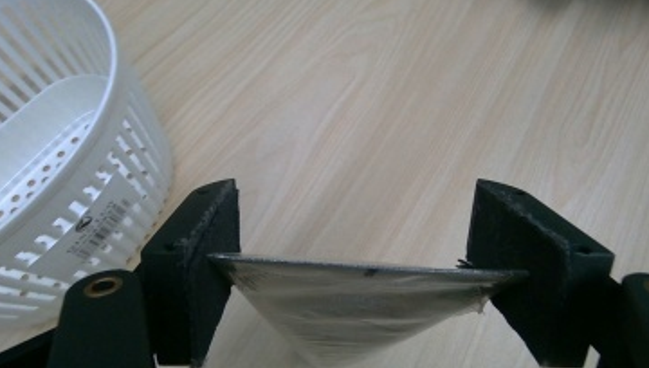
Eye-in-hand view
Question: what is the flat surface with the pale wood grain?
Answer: it looks like a light wood tabletop or floor.

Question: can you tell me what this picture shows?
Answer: a black two-fingered gripper is holding a thin, flat greyish item over a pale wood-grain surface, with a white plastic basket off to one side.

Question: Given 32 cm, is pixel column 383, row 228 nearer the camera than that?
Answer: Yes.

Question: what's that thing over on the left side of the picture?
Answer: it's a white plastic basket with slots and holes in it.

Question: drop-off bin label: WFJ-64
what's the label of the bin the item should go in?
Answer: WFJ-64

